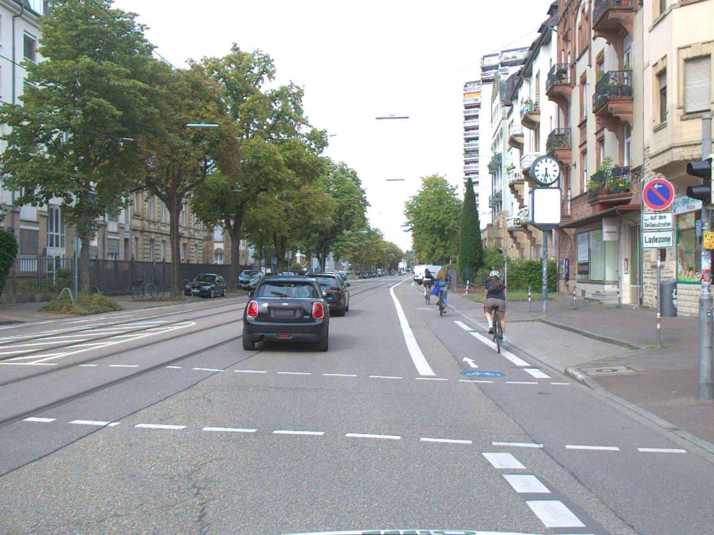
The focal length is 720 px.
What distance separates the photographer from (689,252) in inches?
887

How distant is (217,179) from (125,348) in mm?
34720

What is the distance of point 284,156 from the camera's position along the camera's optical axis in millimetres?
51126

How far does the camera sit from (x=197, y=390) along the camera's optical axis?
9.53 metres

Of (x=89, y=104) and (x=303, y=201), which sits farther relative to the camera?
(x=303, y=201)

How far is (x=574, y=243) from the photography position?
3882 centimetres

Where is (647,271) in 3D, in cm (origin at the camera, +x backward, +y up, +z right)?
(-2756, -16, 1124)

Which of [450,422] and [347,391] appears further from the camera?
[347,391]

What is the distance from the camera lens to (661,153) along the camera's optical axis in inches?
849

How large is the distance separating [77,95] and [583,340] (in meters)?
21.9

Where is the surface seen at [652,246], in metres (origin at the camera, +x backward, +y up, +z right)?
(-14.02, 0.39, 5.82)

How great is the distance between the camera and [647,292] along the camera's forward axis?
26073 millimetres

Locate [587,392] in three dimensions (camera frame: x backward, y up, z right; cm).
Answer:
(-960, -161, 309)

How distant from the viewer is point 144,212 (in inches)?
2443

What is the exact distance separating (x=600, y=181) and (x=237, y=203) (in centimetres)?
2829

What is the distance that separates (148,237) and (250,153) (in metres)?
19.6

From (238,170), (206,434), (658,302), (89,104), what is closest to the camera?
(206,434)

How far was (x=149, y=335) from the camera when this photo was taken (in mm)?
17187

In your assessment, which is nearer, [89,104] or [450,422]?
[450,422]

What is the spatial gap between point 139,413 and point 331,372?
387 cm

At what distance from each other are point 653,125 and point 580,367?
17213mm

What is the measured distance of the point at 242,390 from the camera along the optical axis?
9.44 m

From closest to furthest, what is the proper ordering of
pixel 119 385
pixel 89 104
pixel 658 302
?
pixel 119 385, pixel 658 302, pixel 89 104
